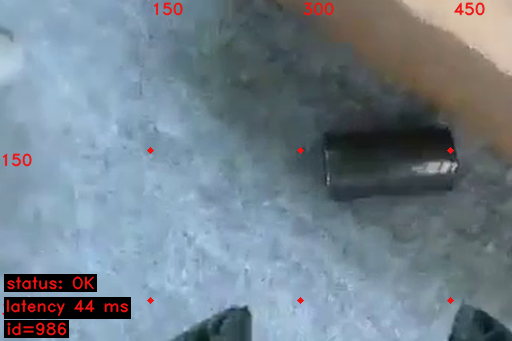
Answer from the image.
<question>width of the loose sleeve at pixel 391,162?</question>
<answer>around 20 mm</answer>
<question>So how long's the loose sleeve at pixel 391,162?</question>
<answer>around 37 mm</answer>
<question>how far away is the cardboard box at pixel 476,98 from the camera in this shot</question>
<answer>around 165 mm</answer>
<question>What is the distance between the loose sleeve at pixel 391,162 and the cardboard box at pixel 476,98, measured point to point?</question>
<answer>around 31 mm</answer>
